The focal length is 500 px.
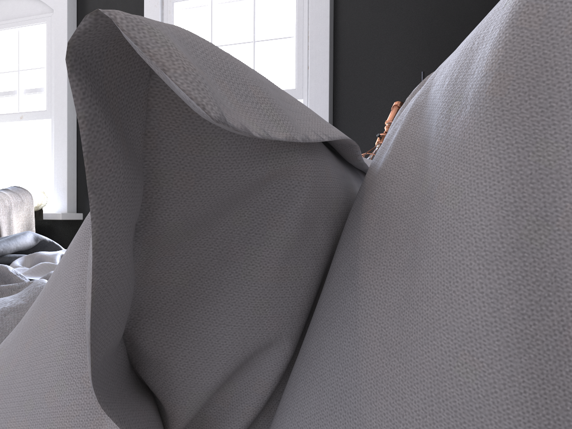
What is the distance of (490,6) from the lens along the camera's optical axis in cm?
385

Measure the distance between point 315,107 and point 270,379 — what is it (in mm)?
3998

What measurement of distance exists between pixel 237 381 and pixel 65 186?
17.3ft

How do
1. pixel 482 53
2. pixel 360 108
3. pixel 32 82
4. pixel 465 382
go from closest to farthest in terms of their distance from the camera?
pixel 465 382, pixel 482 53, pixel 360 108, pixel 32 82

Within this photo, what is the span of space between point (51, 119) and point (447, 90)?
5624 millimetres

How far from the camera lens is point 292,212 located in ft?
1.06

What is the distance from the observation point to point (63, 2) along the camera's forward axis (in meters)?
5.09

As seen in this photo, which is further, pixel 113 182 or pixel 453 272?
pixel 453 272

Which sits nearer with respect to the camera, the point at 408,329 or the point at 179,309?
the point at 408,329

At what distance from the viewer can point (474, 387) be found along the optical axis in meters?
0.23

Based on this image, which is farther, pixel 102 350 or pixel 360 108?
pixel 360 108

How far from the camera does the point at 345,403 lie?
29 cm

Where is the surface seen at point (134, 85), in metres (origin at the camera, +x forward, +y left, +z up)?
(0.23, 0.07, 0.06)

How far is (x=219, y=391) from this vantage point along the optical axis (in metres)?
0.37

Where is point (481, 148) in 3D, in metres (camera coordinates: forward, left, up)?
(0.24, -0.10, 0.04)

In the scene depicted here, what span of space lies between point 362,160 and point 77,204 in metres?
5.32

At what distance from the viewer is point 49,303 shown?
44 cm

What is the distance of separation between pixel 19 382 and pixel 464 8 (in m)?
4.28

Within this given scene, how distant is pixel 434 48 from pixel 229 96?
4204 mm

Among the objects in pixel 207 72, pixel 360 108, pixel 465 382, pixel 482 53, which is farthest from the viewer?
pixel 360 108

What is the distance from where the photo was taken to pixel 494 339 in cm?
22

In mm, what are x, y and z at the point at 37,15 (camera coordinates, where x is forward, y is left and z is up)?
(5247, 2630, 2215)

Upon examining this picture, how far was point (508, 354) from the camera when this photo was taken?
0.22 m
